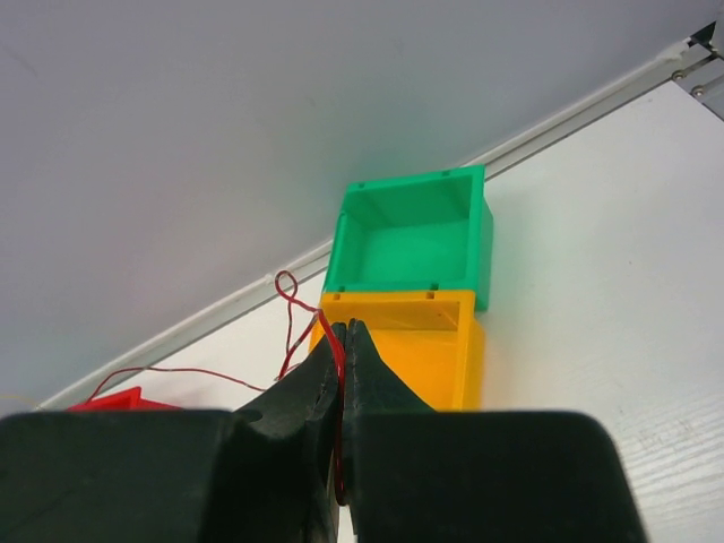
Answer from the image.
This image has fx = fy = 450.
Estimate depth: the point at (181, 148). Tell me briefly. About 404 mm.
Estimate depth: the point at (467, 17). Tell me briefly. About 376 mm.
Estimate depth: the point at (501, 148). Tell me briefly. About 495 mm.
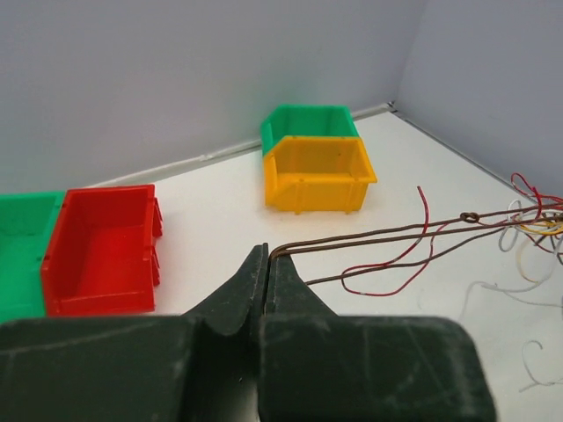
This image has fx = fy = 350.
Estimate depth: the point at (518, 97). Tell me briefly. About 681 mm.
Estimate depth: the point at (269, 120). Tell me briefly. About 712 mm.
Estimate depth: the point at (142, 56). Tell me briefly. About 524 mm.
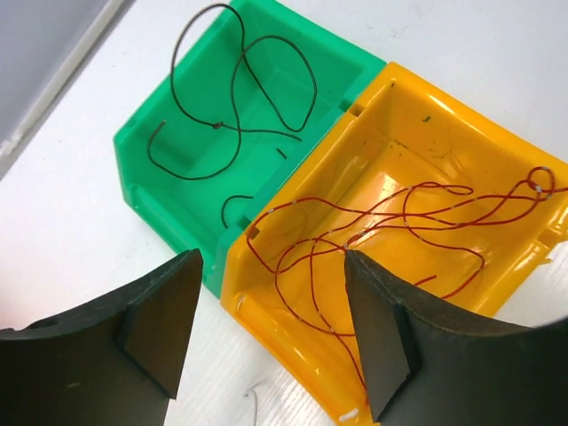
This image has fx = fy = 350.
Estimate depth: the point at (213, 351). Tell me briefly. About 264 mm.
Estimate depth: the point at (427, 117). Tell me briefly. About 192 mm.
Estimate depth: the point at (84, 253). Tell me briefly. About 319 mm.
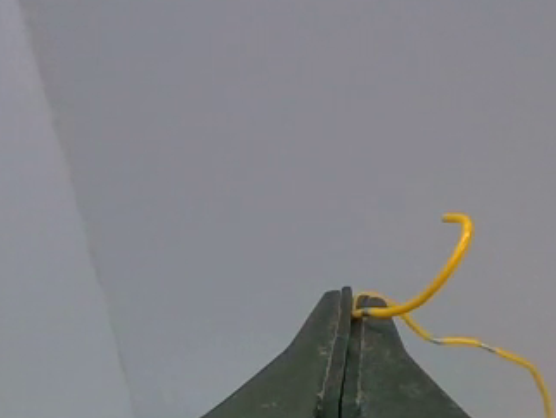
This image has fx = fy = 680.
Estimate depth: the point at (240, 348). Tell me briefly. About 682 mm.
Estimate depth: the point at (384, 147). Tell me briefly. About 534 mm.
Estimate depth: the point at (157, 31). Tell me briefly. About 540 mm.
